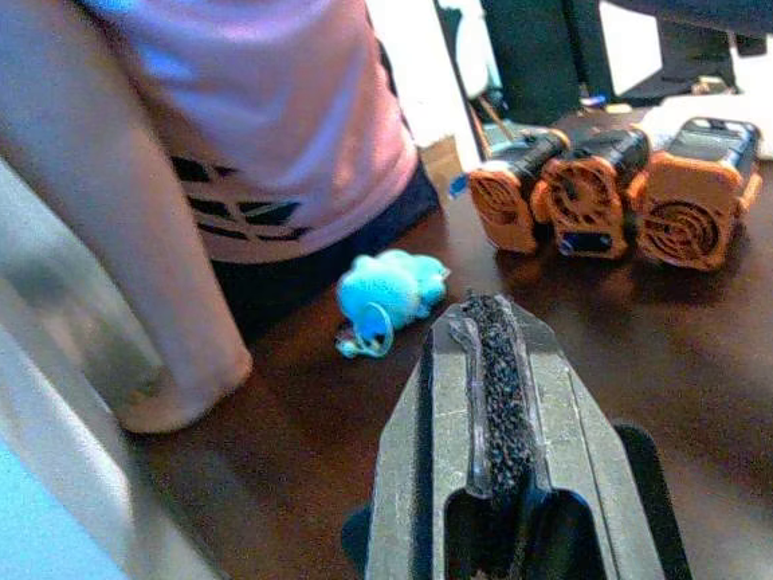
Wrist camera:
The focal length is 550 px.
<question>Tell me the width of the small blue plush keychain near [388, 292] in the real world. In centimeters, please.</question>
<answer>8.3 centimeters.</answer>
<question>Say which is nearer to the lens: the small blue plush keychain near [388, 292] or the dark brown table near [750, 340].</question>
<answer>The dark brown table.</answer>
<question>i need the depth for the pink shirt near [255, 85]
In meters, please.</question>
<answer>0.442 meters.</answer>
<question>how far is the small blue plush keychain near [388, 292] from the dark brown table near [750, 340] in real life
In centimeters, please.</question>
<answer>26.2 centimeters.</answer>
